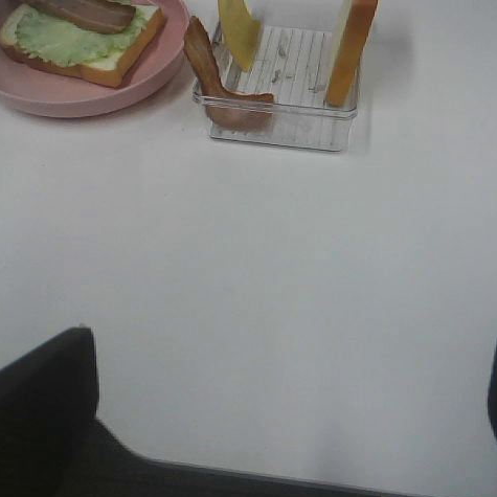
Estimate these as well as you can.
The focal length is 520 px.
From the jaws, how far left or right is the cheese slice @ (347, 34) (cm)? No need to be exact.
right by 5cm
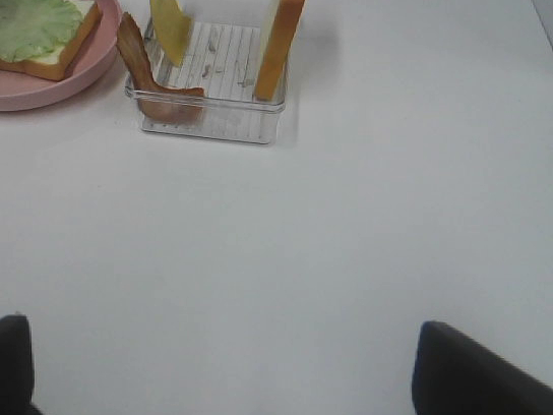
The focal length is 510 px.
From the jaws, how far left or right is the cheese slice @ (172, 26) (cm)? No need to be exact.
left by 5cm
